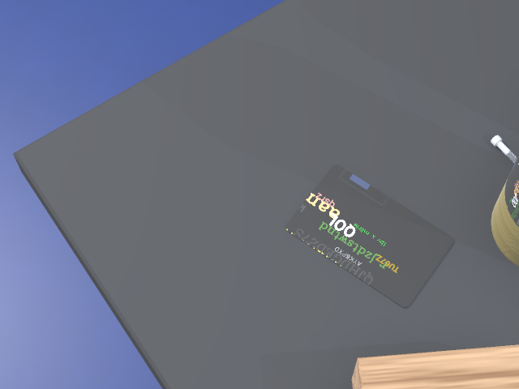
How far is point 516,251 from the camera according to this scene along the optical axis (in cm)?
60.1

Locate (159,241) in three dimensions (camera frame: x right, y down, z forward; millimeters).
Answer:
(-59, 27, 620)

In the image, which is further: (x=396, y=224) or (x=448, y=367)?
(x=396, y=224)

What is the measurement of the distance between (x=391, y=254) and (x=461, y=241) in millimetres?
43

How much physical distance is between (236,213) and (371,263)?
85 millimetres

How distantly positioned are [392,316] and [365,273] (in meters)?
0.030

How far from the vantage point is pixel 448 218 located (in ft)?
2.052

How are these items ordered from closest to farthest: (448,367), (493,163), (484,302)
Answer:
(448,367)
(484,302)
(493,163)

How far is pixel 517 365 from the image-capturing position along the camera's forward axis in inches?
21.36

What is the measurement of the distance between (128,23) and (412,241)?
38.69 inches

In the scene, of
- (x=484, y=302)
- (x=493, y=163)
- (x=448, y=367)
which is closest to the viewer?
(x=448, y=367)

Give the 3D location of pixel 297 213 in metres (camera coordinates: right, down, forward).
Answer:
(0.022, 0.011, 0.626)

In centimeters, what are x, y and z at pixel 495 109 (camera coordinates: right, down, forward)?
(14.8, -5.4, 65.8)

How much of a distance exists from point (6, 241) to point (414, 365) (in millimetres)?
925

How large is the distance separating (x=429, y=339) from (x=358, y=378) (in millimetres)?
63

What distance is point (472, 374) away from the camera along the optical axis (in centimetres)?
54.1

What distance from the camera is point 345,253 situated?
24.22 inches

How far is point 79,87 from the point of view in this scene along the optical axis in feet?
4.831

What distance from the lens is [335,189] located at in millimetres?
633

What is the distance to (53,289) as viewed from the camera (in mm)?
1343

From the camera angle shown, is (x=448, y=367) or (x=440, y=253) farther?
(x=440, y=253)

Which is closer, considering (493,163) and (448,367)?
(448,367)

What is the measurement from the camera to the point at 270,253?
61.6cm
